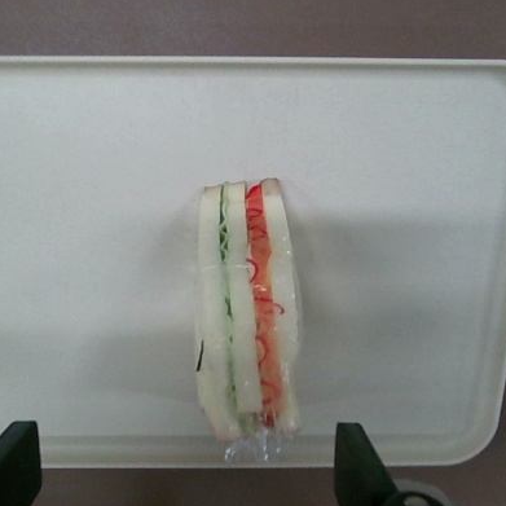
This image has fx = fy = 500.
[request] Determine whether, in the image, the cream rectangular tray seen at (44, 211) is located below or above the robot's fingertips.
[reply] The cream rectangular tray seen at (44, 211) appears above the robot's fingertips in the image.
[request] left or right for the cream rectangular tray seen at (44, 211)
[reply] Easy: left.
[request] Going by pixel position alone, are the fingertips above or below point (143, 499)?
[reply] In the image, the fingertips are above point (143, 499).
